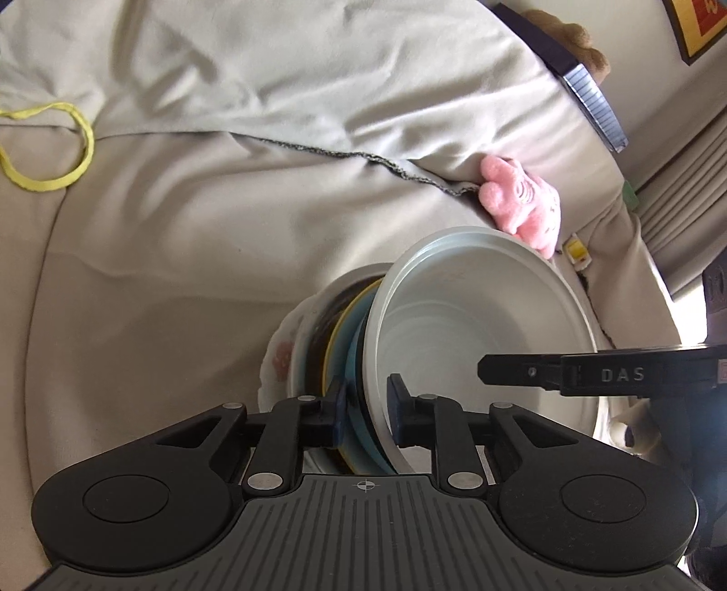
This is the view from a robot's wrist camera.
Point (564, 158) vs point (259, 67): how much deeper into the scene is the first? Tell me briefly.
Around 26.9 centimeters, I think.
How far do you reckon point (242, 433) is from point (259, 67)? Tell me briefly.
37.9 centimeters
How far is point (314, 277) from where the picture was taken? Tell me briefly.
29.1 centimeters.
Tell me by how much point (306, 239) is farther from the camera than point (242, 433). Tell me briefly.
22.1 centimeters, approximately.
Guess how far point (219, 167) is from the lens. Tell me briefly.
29.2 centimeters from the camera.
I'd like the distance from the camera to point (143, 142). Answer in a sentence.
Point (143, 142) sits about 26.9 centimeters away.
